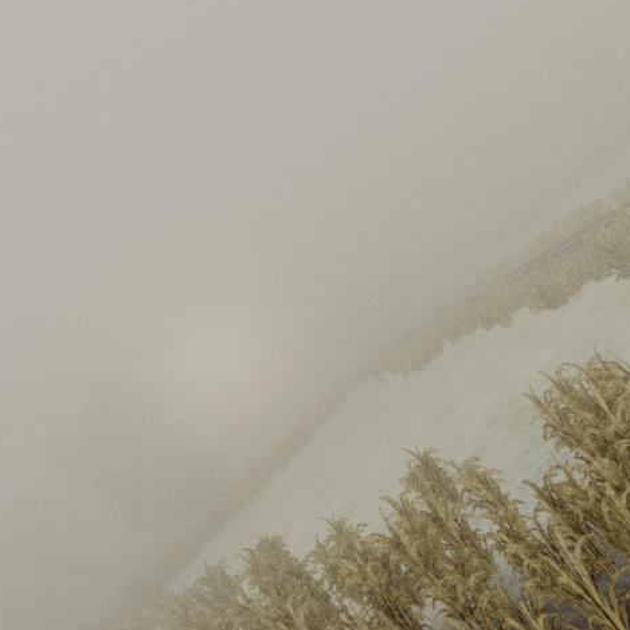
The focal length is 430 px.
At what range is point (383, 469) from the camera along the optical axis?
16293 mm

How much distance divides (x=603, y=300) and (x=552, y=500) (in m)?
11.6

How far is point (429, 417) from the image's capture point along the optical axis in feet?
58.1

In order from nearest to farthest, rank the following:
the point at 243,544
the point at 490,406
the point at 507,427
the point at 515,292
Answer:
the point at 507,427, the point at 490,406, the point at 515,292, the point at 243,544

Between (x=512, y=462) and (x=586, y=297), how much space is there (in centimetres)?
955

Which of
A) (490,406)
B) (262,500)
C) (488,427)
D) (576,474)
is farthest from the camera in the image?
(262,500)

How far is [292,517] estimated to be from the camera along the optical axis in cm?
2043

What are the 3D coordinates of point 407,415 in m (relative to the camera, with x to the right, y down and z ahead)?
(4.68, 5.10, 20.68)

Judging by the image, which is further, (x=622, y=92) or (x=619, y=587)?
(x=622, y=92)

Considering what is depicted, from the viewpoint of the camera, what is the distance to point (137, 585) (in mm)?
29899

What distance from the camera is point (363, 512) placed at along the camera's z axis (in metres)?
13.9

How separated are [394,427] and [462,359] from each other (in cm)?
535

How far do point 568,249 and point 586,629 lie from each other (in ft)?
61.0

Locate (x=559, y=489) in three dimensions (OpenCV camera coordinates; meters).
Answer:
(3.15, 2.26, 5.06)

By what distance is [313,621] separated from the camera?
7264mm

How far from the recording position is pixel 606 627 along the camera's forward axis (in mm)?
3910

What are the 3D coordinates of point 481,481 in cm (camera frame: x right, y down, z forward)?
(287, 287, 689)

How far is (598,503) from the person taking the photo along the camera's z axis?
455 cm

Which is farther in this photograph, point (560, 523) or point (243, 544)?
point (243, 544)

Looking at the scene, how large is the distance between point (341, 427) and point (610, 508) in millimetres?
28738

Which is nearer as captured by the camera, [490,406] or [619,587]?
[619,587]
